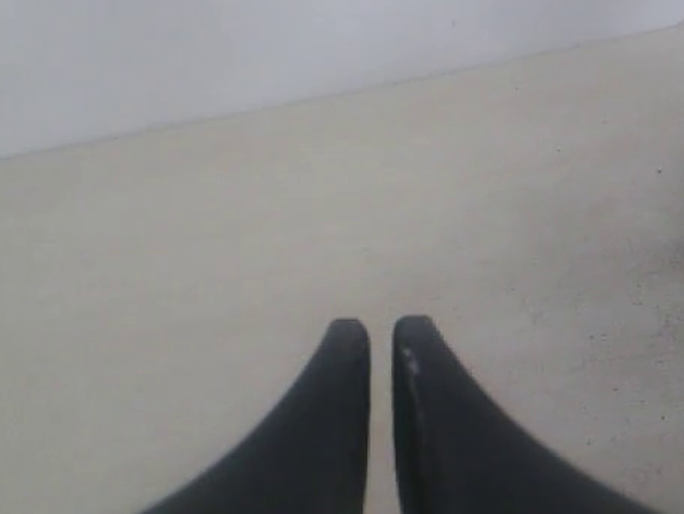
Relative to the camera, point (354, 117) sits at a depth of 618 millimeters.
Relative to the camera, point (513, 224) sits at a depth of 454 millimeters.
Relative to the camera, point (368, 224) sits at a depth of 484 millimeters.
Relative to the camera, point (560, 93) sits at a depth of 583 millimeters.
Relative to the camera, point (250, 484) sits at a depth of 76 millimeters.
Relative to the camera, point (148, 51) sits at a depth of 641 millimeters.
